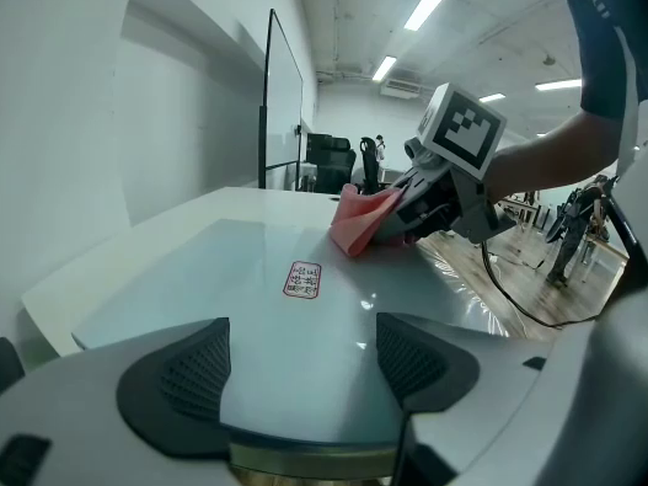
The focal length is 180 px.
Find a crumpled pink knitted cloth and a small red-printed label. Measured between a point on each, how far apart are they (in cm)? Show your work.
Crumpled pink knitted cloth: pixel (362, 218), depth: about 19.4 cm
Small red-printed label: pixel (301, 279), depth: about 16.3 cm
Difference in the image plane: about 8.7 cm
Depth difference = 19.4 - 16.3 = 3.1 cm
Straight-line distance = sqrt(difference in the image plane^2 + depth difference^2) = sqrt(8.7^2 + 3.1^2) = 9.2 cm
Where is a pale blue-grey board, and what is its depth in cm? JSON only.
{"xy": [266, 289], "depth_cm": 14.7}
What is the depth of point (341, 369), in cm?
8.9
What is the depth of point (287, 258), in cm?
19.3
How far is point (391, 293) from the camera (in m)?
0.152
